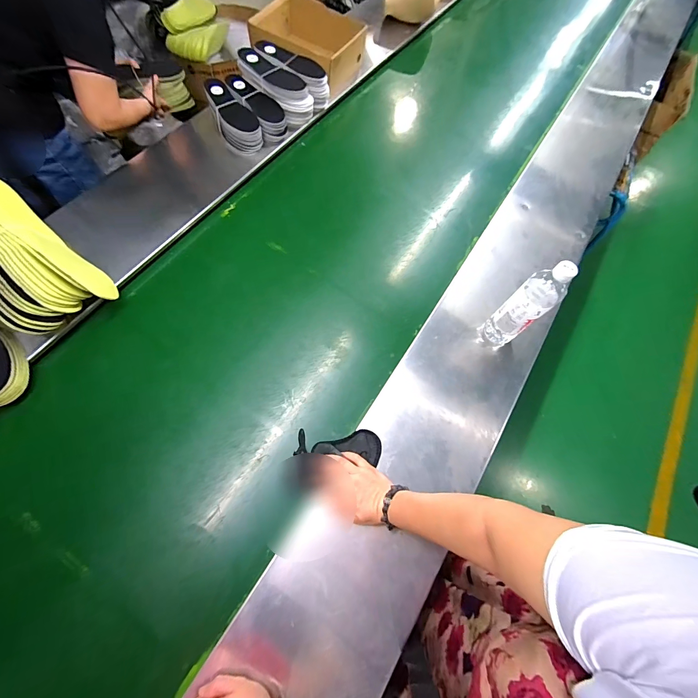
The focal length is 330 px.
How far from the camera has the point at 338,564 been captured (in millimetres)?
519

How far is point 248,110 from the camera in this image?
0.810m

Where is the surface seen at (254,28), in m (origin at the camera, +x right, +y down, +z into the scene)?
(-0.253, -0.857, 0.870)

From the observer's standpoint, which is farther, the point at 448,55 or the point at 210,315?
the point at 448,55

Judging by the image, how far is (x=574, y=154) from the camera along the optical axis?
3.161 feet

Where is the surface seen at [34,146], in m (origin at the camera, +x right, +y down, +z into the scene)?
(-0.733, -0.473, 0.759)

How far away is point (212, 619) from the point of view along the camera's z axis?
0.512 metres

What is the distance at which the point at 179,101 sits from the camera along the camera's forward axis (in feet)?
3.494

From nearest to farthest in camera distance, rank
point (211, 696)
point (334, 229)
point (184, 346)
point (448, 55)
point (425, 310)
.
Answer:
point (211, 696)
point (184, 346)
point (425, 310)
point (334, 229)
point (448, 55)

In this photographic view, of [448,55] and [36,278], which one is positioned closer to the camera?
[36,278]

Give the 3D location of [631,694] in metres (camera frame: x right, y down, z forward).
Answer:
(0.134, 0.164, 0.154)

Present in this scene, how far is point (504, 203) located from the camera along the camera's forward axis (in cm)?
86.7

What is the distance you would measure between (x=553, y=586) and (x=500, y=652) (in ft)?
0.254

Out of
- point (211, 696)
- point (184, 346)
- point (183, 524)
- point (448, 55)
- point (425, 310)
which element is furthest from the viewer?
point (448, 55)

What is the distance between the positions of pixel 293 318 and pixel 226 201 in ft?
1.199

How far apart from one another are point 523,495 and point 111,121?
1.733 metres

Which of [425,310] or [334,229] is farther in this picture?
[334,229]

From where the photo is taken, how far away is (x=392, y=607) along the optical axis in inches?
20.13

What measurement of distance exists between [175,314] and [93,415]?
236mm

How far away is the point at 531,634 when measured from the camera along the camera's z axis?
0.850 ft

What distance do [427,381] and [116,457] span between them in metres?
0.588

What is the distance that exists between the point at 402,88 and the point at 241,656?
4.777 ft

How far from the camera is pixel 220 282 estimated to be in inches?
27.15
